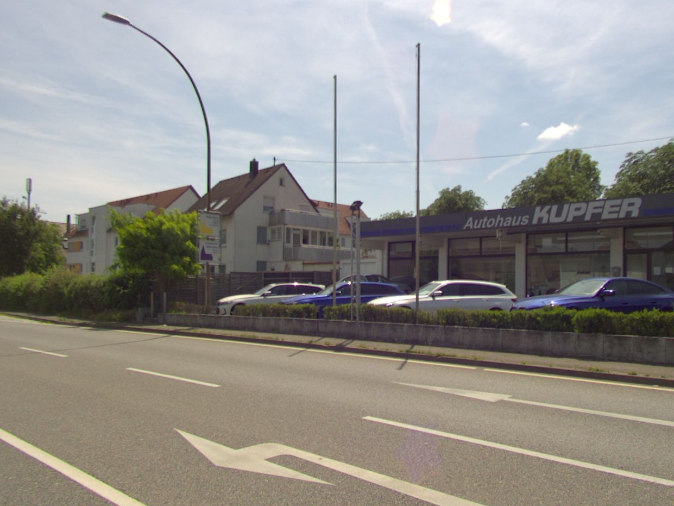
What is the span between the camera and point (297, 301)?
58.6 ft

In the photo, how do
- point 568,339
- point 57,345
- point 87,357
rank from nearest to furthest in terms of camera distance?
point 568,339, point 87,357, point 57,345

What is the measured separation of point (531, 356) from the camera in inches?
389

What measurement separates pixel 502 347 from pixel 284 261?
113 ft

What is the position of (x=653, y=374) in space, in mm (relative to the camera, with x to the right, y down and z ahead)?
(4611, 1720, 7547)

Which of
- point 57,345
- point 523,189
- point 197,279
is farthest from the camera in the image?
point 523,189

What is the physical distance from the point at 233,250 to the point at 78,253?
38.5m

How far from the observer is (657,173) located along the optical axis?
38276 mm

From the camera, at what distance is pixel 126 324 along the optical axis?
72.8 ft

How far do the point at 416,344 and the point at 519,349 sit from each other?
8.37 feet

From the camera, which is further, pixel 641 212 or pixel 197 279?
pixel 197 279

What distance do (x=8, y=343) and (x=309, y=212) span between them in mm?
34475

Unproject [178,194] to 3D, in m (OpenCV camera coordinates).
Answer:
(-18.46, -6.67, 65.51)

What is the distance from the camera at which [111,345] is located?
1475 cm

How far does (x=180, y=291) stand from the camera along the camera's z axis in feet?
78.2

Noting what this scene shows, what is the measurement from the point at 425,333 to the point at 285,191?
121ft

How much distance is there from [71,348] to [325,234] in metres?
33.7

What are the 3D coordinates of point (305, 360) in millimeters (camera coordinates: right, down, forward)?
(-615, 2103, 10919)

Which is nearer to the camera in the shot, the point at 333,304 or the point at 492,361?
the point at 492,361

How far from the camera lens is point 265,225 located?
4607 cm

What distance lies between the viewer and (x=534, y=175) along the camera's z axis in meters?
47.1

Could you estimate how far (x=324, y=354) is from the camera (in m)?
11.7

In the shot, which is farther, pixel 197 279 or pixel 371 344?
pixel 197 279
